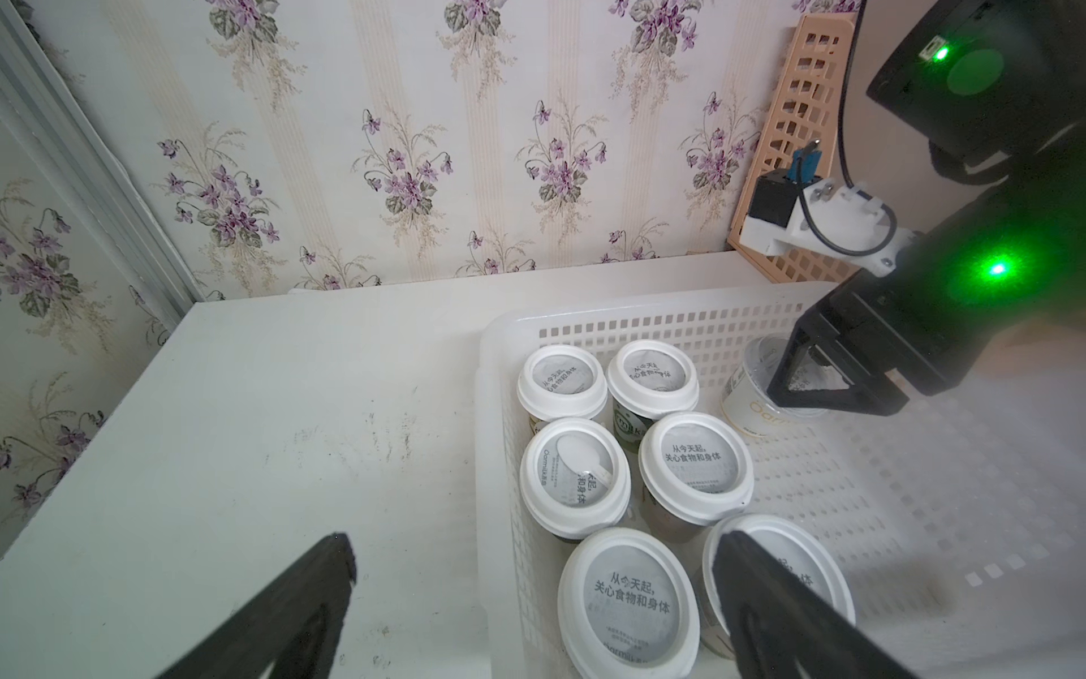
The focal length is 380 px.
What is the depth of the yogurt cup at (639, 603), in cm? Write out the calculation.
True size ≈ 6.9 cm
Opposite edges: (557, 603), (696, 603)
Size in the image = 696 - 557 = 139 px
Depth = focal length · true size / size in the image = 380 · 6.9 / 139 = 18.9 cm
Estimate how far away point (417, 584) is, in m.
0.27
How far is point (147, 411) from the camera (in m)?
0.39
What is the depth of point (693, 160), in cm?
55.2
